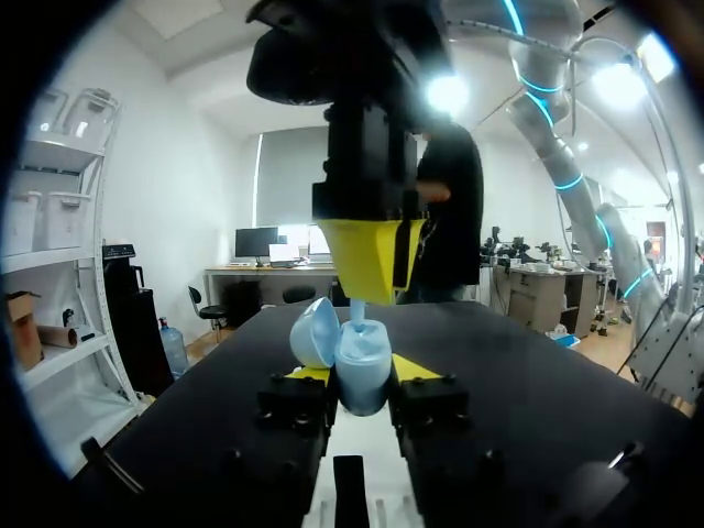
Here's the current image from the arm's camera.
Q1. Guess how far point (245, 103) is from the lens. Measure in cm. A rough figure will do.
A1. 174 cm.

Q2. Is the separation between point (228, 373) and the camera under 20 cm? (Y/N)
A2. N.

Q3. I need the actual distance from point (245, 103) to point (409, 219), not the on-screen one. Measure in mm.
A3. 2685 mm.

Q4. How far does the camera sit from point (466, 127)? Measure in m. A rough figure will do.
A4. 2.32 m.

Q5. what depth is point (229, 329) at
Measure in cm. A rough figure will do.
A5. 218 cm.

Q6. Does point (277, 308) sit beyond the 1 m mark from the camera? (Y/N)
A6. N.

